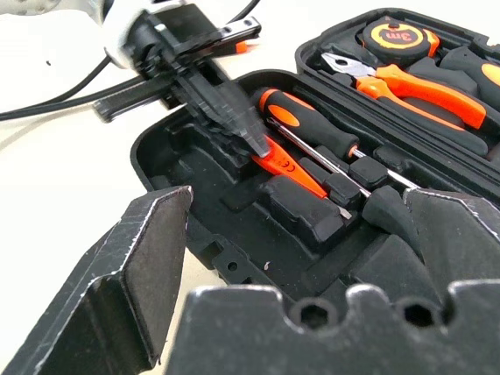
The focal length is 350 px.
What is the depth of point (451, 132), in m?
0.22
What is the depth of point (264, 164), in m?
0.22
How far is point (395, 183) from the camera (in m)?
0.21
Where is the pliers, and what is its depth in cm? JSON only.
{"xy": [386, 83], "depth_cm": 26.5}
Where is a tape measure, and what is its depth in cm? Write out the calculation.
Position in the image: (397, 42)
Opposite edges: (364, 32), (432, 55)
Span in the image = √((432 - 364)² + (55 - 32)²) = 72 px
Actual span ≈ 6.3 cm
Depth = focal length × actual span / span in the image = 350 × 6.3 / 72 = 30.6 cm
